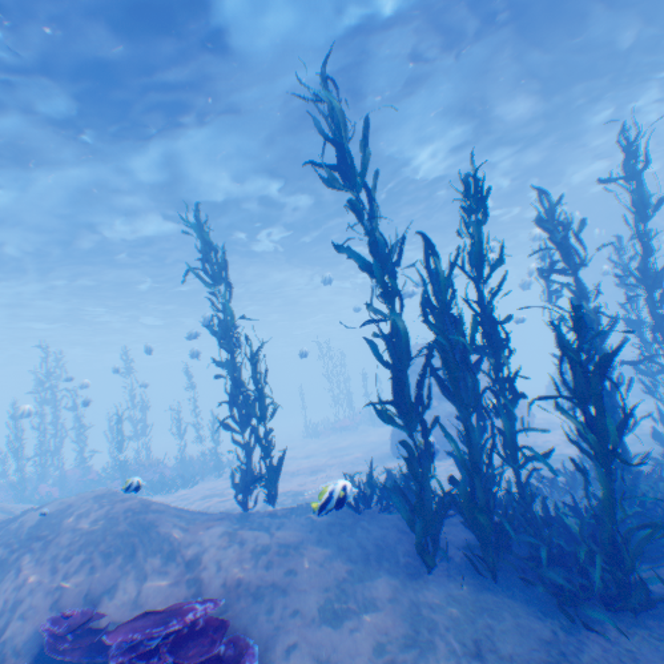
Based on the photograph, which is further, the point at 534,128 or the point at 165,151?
the point at 534,128

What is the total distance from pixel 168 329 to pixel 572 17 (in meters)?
44.6

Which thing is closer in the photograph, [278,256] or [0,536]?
[0,536]

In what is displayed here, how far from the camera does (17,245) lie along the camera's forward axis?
822 inches

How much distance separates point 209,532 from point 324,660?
3.13 metres

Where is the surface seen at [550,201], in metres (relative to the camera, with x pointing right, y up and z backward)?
(4.11, 2.47, -8.11)

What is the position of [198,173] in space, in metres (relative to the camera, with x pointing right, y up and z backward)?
(-5.48, 6.51, -17.24)

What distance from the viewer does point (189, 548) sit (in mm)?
6748

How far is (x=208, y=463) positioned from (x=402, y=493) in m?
18.7

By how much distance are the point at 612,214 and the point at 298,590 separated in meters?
30.7

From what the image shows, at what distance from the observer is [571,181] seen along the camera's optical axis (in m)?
24.8

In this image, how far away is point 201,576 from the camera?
20.4ft

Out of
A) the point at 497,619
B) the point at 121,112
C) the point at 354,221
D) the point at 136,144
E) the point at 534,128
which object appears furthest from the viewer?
the point at 354,221

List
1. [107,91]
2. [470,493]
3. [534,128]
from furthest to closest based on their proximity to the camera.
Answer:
[534,128] > [107,91] > [470,493]

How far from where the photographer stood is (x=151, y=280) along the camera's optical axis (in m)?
29.7

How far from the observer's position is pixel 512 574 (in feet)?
19.6

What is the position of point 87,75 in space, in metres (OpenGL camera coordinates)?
(-6.74, 7.06, -11.43)

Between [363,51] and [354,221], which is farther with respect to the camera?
[354,221]

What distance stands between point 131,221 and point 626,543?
21.6 metres

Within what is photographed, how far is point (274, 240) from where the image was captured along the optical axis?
26.1 metres

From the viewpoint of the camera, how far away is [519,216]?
29.3m

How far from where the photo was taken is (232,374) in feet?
29.0

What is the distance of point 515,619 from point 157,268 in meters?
27.2
